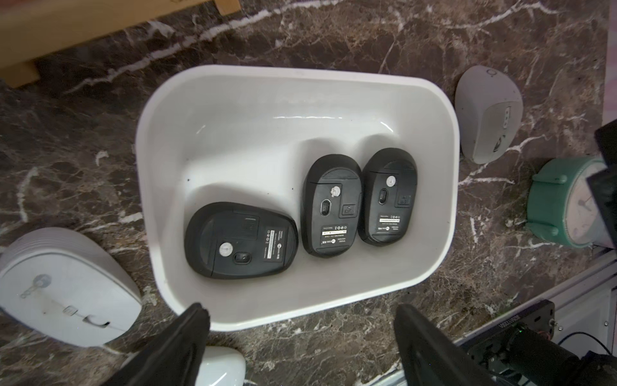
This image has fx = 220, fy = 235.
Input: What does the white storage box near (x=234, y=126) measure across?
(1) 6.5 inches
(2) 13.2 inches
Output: (1)
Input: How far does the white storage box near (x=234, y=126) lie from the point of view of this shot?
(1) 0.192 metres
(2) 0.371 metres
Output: (1)
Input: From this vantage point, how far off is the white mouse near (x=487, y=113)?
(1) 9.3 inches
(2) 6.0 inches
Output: (1)
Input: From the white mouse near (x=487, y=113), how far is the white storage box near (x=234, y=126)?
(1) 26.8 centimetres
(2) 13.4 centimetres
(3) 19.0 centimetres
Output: (1)
